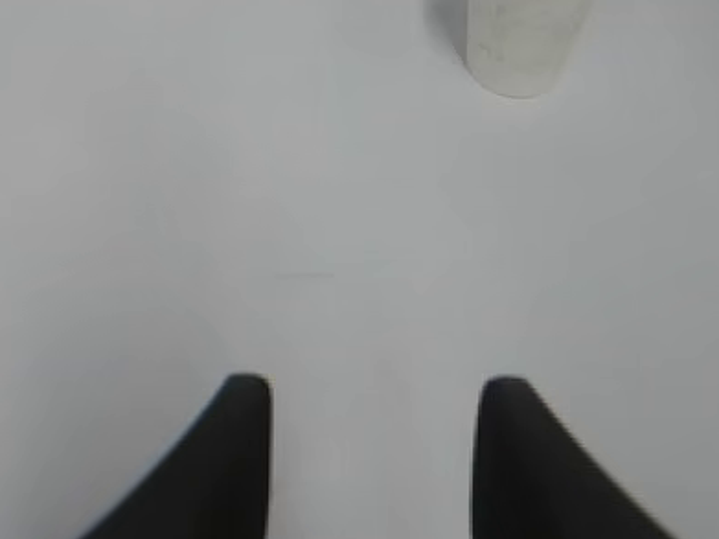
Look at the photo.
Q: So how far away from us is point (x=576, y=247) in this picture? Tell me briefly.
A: Close to 0.419 m.
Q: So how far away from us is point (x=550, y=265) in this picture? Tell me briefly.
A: Close to 0.412 m.
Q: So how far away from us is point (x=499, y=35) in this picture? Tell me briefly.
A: Close to 0.437 m.
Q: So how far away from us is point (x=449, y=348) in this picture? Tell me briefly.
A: Close to 0.387 m.
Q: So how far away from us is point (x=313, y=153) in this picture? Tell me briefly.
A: Close to 0.444 m.
